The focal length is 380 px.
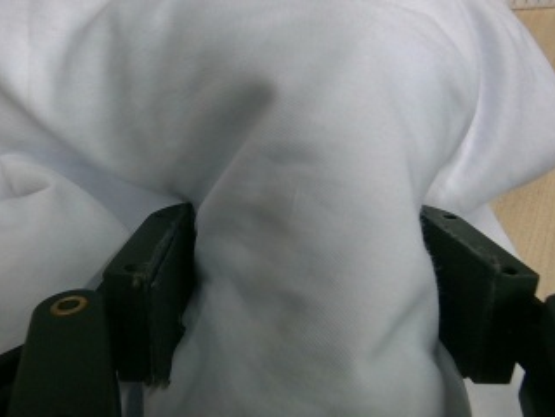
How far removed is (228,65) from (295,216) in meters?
0.04

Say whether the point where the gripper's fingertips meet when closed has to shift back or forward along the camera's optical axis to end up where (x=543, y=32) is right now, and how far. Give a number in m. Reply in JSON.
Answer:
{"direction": "forward", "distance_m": 0.064}

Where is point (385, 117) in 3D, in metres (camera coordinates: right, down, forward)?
(0.021, -0.018, 0.074)

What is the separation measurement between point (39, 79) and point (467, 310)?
11.6 centimetres

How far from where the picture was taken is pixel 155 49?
92 mm

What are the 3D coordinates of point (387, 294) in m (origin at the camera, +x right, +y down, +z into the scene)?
(0.019, 0.015, 0.064)

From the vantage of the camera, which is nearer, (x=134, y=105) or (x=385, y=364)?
(x=385, y=364)

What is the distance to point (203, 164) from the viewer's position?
93 millimetres

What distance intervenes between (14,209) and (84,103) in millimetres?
33

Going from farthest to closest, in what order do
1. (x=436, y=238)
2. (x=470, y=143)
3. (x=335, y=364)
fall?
(x=470, y=143) → (x=436, y=238) → (x=335, y=364)

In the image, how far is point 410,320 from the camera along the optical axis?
6.7 cm

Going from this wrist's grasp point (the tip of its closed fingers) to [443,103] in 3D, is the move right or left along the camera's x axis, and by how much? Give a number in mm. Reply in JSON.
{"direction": "right", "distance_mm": 32}

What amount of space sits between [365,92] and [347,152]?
0.01 metres

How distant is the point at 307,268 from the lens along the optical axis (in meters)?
0.07

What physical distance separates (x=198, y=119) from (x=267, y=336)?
0.171 feet

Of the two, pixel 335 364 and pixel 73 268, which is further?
pixel 73 268

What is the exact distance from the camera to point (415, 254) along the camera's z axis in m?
0.07

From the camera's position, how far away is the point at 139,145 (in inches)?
3.88

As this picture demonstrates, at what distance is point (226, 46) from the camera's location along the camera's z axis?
85 mm

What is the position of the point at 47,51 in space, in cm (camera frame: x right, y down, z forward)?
(-6.1, -4.2, 9.8)

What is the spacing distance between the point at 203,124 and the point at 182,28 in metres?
0.02

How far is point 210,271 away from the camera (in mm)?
81

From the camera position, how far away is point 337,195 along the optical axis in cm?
6.8

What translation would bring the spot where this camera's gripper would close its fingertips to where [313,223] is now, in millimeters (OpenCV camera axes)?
(0, -5, -45)

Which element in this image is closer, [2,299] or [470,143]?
[2,299]

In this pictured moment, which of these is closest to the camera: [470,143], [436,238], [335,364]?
[335,364]

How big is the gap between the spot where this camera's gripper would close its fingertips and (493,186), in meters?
0.06
